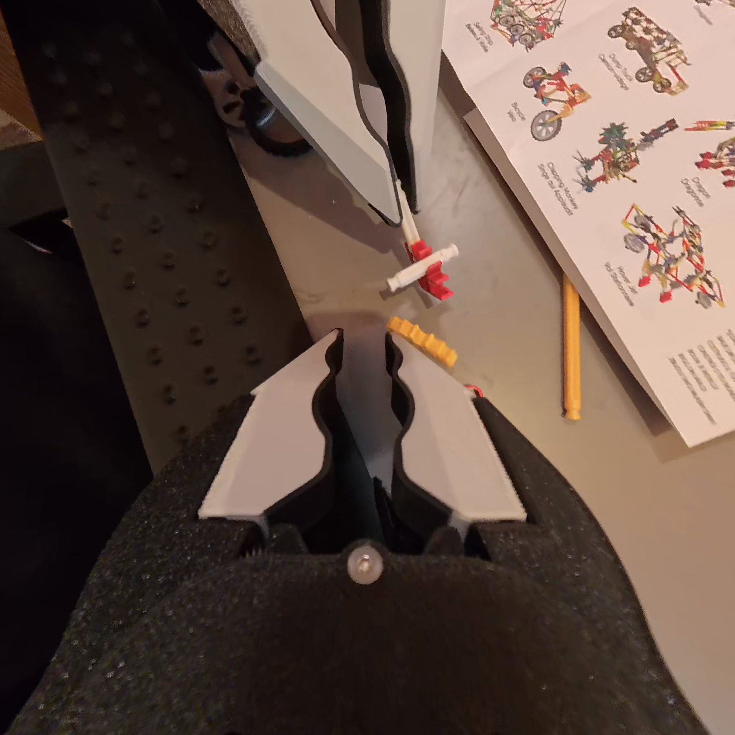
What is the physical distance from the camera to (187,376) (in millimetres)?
152

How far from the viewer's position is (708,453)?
0.443 feet

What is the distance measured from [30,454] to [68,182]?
0.478ft

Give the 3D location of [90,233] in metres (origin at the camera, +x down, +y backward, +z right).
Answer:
(-0.072, -0.165, -0.148)

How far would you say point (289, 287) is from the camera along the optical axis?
0.166 m

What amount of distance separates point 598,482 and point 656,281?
0.298 ft

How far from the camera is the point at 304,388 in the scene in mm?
98

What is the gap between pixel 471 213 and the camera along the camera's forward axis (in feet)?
0.523

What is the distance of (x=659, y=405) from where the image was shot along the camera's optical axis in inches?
5.05

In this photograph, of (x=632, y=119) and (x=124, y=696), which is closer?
(x=124, y=696)

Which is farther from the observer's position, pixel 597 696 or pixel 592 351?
pixel 592 351

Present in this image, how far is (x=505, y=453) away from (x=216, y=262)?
154mm

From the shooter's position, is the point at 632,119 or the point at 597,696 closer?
the point at 597,696

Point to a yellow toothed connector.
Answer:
(423, 342)

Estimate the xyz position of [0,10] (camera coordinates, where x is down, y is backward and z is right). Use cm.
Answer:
(-21.8, -18.8, -22.4)

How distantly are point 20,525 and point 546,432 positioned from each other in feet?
0.805

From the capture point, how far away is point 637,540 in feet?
0.445

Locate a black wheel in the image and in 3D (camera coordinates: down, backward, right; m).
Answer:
[282, 146], at (-0.121, -0.169, -0.047)

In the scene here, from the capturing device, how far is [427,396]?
0.311ft
